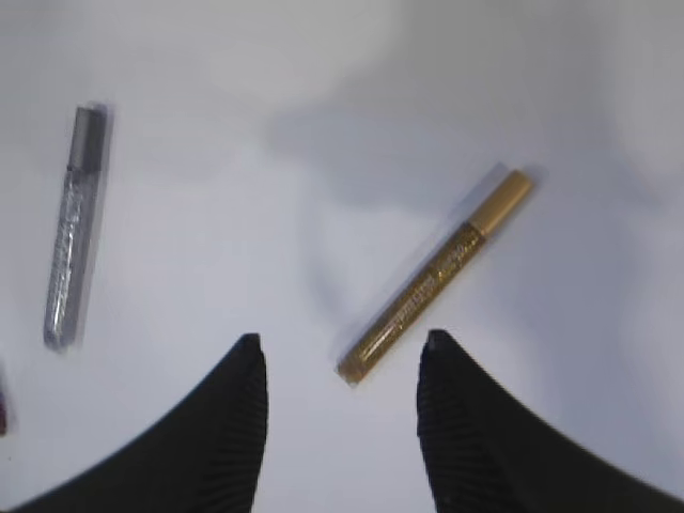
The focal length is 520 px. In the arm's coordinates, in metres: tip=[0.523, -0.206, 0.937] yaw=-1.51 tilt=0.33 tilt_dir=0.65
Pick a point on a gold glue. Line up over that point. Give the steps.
Gold glue: pixel (437, 277)
Where the gripper would land: (387, 243)
Error right in the image ≈ 0.024 m
Error up in the image ≈ -0.013 m
Image right, in the arm's axes = (cos(yaw), sin(yaw)) = (cos(-1.51), sin(-1.51)) = (0.061, -0.998)
Image up, in the arm's axes = (-sin(yaw), cos(yaw)) = (0.998, 0.061)
Move = error right × image right + error up × image up = 0.024 × (0.061, -0.998) + (-0.013) × (0.998, 0.061) = (-0.012, -0.025) m
Target = tip + move = (0.523, -0.206) + (-0.012, -0.025) = (0.511, -0.231) m
Distance to move = √((-0.012)² + (-0.025)²) = 0.028 m
Lined up already (within 0.02 m)? 0.028 ≥ 0.02, so no
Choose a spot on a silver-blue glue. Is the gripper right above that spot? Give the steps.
Silver-blue glue: pixel (72, 227)
Where the gripper would land: (387, 243)
Error right in the image ≈ -0.167 m
Error up in the image ≈ 0.006 m
Image right, in the arm's axes = (cos(yaw), sin(yaw)) = (cos(-1.51), sin(-1.51)) = (0.061, -0.998)
Image up, in the arm's axes = (-sin(yaw), cos(yaw)) = (0.998, 0.061)
Move = error right × image right + error up × image up = -0.167 × (0.061, -0.998) + 0.006 × (0.998, 0.061) = (-0.004, 0.167) m
Target = tip + move = (0.523, -0.206) + (-0.004, 0.167) = (0.519, -0.039) m
Distance to move = √((-0.004)² + 0.167²) = 0.167 m
Lined up (within 0.02 m)? 0.167 ≥ 0.02, so no
